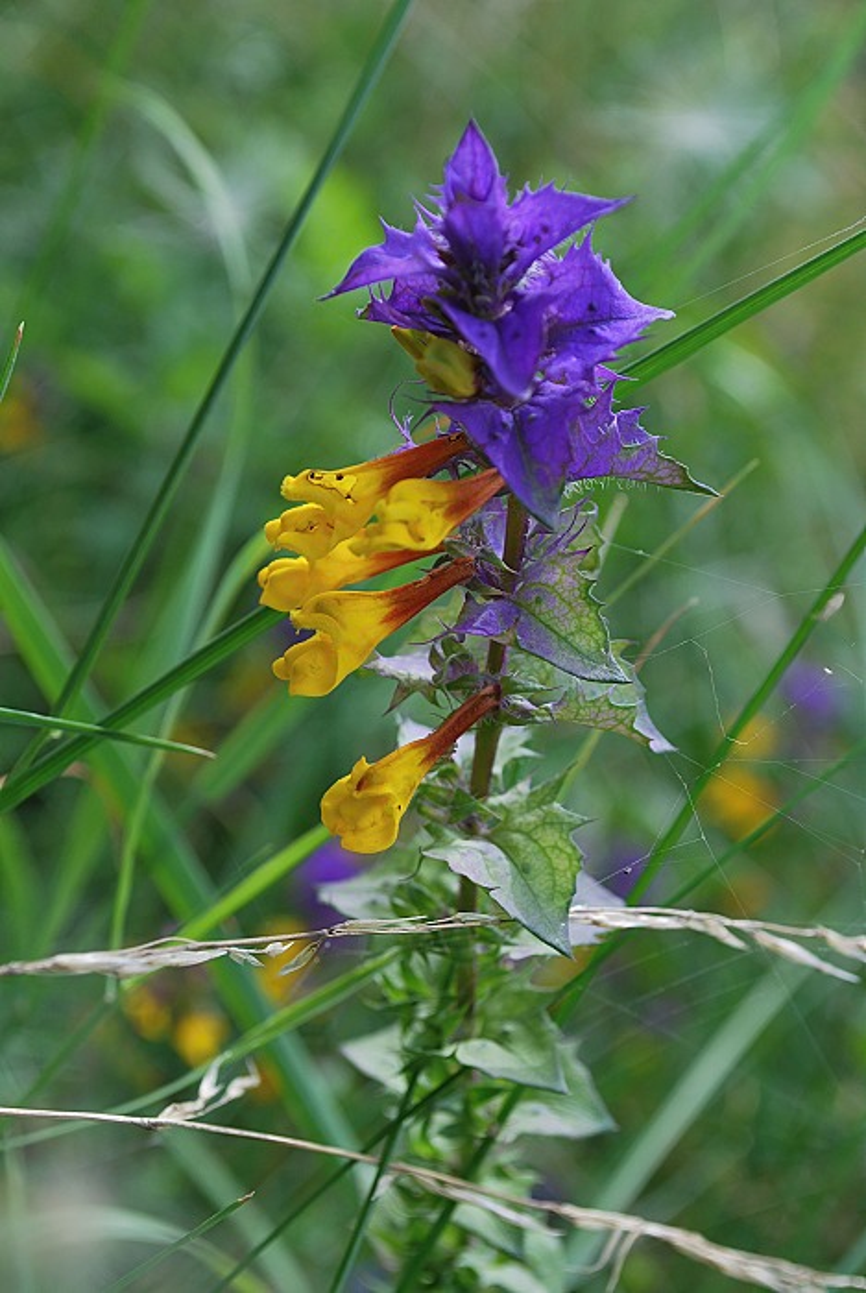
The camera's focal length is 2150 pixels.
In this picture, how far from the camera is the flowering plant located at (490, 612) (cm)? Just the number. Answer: 17.2
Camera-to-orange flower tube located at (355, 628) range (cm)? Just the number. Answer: 17.2
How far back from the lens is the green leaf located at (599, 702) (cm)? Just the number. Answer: 17.9
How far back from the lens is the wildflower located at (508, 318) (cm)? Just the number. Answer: 16.3
